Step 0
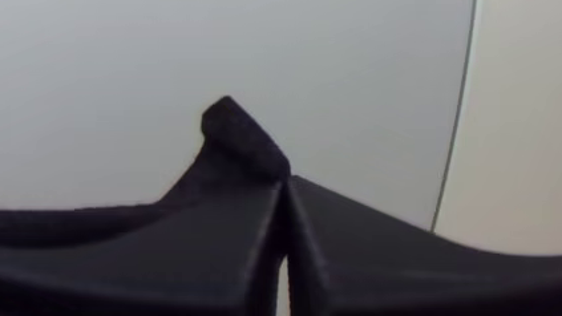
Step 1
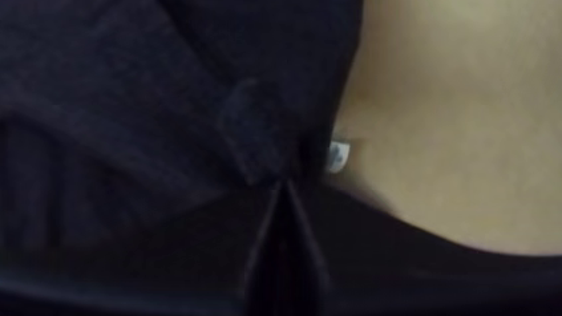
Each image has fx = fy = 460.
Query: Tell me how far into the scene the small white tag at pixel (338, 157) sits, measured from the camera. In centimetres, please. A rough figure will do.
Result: 22 cm
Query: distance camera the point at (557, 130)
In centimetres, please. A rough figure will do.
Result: 20 cm
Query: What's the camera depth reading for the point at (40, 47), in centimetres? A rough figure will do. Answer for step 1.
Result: 26 cm
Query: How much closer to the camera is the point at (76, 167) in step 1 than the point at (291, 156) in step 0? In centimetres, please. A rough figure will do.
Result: 42 cm
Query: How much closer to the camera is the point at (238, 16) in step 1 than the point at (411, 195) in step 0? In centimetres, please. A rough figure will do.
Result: 55 cm
